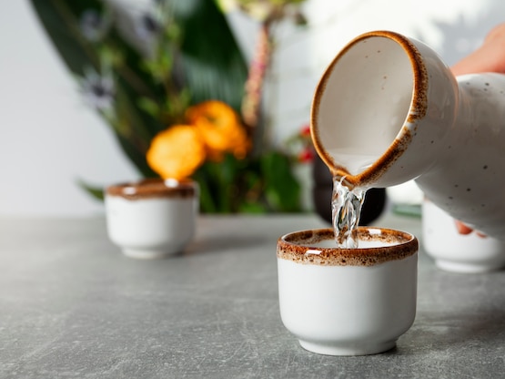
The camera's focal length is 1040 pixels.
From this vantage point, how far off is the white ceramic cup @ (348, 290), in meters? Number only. 0.402
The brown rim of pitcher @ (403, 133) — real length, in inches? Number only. 2.3
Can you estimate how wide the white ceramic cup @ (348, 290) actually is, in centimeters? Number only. 5.3
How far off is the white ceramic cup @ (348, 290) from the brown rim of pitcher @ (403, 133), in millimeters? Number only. 65
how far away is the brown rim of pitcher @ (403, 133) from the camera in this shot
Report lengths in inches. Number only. 15.2
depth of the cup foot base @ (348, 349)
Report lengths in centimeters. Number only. 41.2
